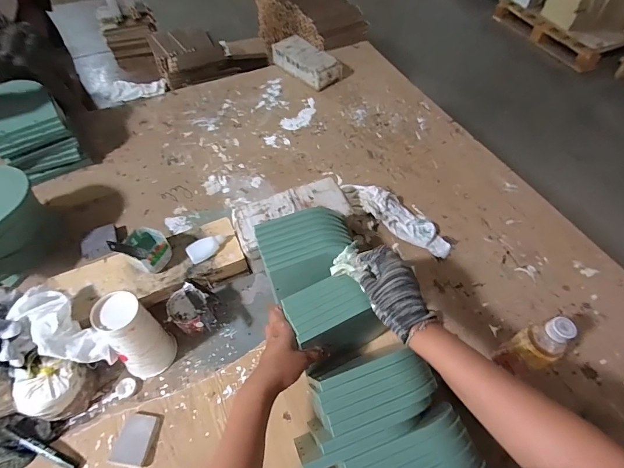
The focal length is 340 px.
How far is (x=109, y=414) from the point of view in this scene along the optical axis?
0.565 metres

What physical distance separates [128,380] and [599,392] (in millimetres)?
793

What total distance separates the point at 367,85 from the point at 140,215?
759 mm

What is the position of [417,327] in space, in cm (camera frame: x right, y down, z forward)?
(12.8, 11.4, 42.1)

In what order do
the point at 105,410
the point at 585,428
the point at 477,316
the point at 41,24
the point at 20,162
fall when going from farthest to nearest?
the point at 41,24
the point at 20,162
the point at 477,316
the point at 105,410
the point at 585,428

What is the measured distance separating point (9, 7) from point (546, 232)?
1338mm

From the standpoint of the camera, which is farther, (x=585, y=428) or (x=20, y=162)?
(x=20, y=162)

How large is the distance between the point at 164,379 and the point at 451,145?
33.88 inches

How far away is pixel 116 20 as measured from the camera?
2184 mm

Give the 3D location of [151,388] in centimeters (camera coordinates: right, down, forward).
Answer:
(-27.3, 26.3, 58.7)

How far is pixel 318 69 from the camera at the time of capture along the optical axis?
1.021 m

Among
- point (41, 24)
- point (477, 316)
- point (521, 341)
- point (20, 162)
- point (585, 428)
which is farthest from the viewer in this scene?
point (41, 24)

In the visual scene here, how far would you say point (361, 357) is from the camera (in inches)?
24.27

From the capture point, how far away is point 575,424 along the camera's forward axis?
324 millimetres

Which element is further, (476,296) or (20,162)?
(20,162)

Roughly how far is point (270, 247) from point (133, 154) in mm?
554

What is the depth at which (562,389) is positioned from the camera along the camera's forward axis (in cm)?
58.0

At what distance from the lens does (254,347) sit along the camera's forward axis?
0.628 m

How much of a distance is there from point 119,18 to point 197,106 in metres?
1.772

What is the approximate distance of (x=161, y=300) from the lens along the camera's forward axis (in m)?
0.661

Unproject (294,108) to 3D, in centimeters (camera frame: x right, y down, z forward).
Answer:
(-5.1, -37.1, 102.0)

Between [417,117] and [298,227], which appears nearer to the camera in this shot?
[298,227]

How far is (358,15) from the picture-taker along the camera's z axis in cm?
182.0
